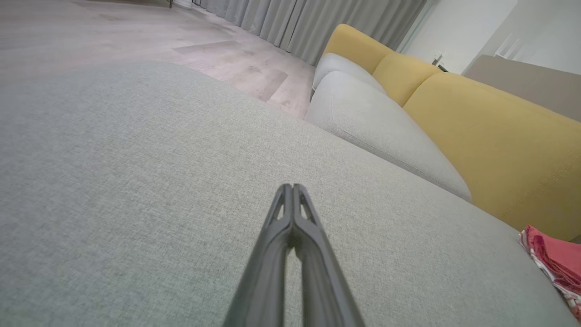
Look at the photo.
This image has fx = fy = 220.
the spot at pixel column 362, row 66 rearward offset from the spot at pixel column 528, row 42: 3.8 feet.
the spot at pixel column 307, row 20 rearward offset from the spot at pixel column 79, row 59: 7.3 feet.
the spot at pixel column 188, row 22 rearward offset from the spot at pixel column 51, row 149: 6.4 feet.
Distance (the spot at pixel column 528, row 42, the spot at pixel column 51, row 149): 7.7 feet.
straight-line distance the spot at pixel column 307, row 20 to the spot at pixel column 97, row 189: 12.1 feet.
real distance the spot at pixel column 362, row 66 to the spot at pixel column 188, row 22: 6.2 feet.
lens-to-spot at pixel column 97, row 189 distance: 0.5 feet.
